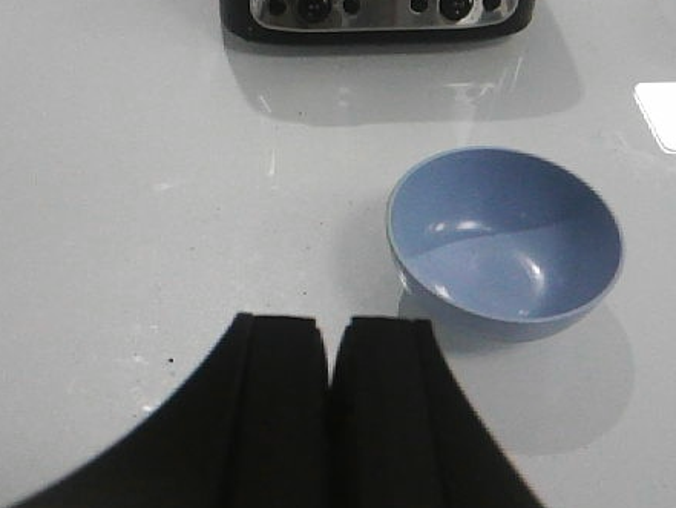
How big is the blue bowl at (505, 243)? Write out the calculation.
Actual span: about 13.1 cm
Edge pixels: (387, 205), (615, 278)
Span in pixels = sqrt((615 - 387)^2 + (278 - 205)^2) = 239 px
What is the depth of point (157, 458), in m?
0.077
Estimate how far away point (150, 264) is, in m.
0.474
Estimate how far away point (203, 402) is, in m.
0.089
